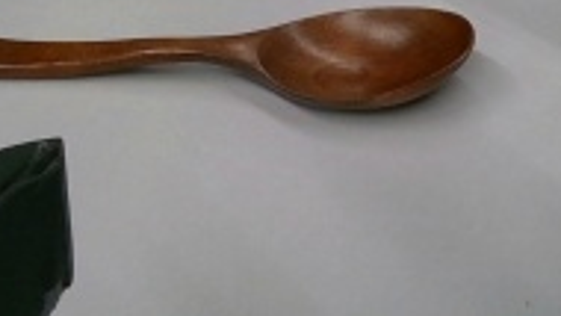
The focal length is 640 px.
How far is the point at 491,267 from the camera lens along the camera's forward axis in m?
0.153

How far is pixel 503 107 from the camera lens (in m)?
0.183

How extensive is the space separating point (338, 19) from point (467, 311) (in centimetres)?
9.6

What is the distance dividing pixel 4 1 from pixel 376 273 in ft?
0.635

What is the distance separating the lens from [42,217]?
0.081m

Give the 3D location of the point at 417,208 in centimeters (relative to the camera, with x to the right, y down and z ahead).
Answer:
(3.6, 1.3, 16.8)

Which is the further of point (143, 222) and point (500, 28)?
point (500, 28)

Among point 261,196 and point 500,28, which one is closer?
point 261,196

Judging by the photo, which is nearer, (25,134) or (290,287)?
(290,287)

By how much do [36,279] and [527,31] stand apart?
17.2 centimetres

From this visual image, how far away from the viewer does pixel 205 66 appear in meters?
0.217

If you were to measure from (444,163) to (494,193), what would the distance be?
1.6 centimetres

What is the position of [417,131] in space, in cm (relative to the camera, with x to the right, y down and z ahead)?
(4.0, -0.8, 18.4)

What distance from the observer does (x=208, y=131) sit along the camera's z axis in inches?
7.76

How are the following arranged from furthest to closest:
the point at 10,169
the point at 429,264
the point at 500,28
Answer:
the point at 500,28
the point at 429,264
the point at 10,169

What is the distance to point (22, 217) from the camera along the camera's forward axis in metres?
0.076

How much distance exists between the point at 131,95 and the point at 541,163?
0.129 m

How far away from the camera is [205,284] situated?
16.4cm

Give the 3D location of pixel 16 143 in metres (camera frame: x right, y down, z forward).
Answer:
(-0.084, -0.005, 0.208)

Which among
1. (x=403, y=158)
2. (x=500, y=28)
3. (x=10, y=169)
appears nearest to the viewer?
(x=10, y=169)

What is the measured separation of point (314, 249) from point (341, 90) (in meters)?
0.049

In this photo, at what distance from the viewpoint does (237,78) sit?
0.211 m

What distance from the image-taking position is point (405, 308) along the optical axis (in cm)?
15.1
